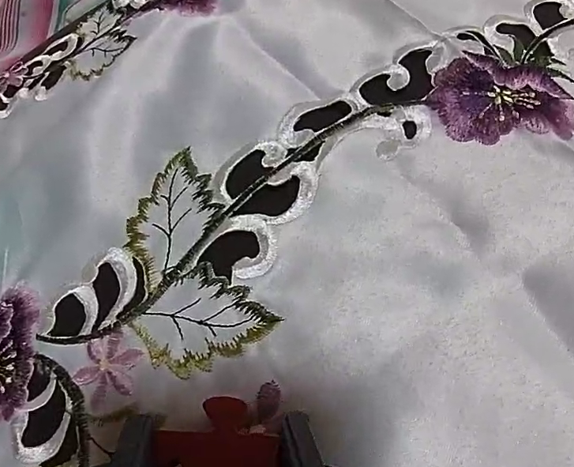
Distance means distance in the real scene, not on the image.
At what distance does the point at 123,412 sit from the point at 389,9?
0.677ft

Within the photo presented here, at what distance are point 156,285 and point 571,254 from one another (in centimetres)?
14.1

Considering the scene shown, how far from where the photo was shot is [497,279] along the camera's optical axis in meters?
0.138

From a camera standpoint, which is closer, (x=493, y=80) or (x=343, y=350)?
(x=343, y=350)

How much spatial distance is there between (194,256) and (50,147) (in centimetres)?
11.8

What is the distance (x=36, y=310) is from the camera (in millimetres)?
177

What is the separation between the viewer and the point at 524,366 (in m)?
0.123

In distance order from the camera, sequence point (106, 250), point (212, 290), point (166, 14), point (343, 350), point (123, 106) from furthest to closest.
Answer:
point (166, 14), point (123, 106), point (106, 250), point (212, 290), point (343, 350)

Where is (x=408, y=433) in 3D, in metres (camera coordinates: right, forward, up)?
(0.035, 0.123, -0.053)

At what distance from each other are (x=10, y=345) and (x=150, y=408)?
0.075m

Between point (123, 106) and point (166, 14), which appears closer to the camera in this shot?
point (123, 106)

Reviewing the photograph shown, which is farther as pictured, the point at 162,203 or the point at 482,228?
the point at 162,203

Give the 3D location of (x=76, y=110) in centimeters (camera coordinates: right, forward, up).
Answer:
(-10.8, 23.6, 6.9)

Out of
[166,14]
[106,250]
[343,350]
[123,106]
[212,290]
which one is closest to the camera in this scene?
[343,350]

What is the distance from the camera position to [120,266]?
0.177 meters

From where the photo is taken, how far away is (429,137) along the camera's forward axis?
0.170 meters

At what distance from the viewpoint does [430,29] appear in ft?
0.649

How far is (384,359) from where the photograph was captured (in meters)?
0.135

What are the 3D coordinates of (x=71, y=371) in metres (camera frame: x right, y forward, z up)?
(-0.077, 0.158, -0.049)

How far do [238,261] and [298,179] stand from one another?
37 mm

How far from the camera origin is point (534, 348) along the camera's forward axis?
12.5 cm

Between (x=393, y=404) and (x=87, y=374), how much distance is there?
0.344 ft

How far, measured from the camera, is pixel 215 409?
12.5 cm
